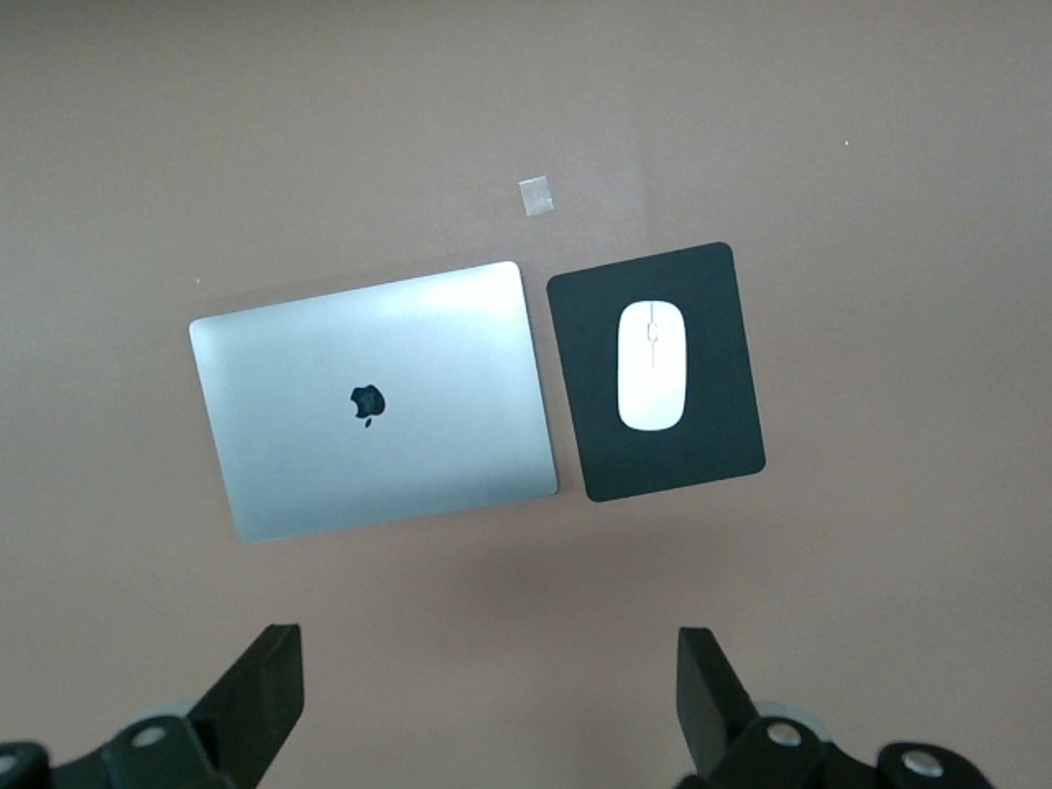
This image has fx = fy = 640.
Query: So between the silver laptop and the white mouse, which one is the smaller item in reality?
Options: the silver laptop | the white mouse
Result: the white mouse
Query: If the robot picked up the silver laptop, which horizontal direction would it need to carry it to reach the white mouse?
Options: right | left
Result: right
